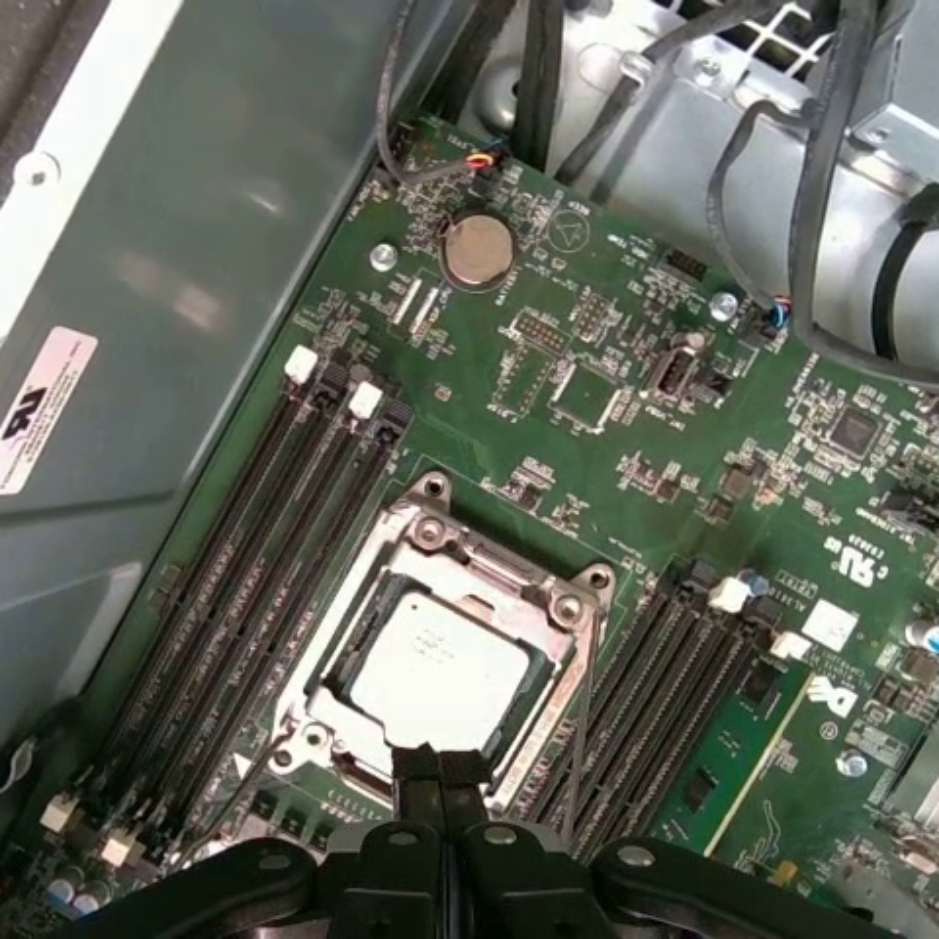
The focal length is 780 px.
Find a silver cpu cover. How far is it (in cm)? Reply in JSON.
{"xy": [450, 644], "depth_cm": 22.3}
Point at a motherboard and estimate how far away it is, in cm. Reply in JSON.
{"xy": [536, 507], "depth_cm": 23.0}
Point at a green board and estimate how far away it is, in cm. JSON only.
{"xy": [572, 464], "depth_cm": 22.9}
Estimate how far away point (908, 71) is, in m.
0.143
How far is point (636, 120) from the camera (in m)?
0.241
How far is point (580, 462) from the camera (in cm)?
22.9
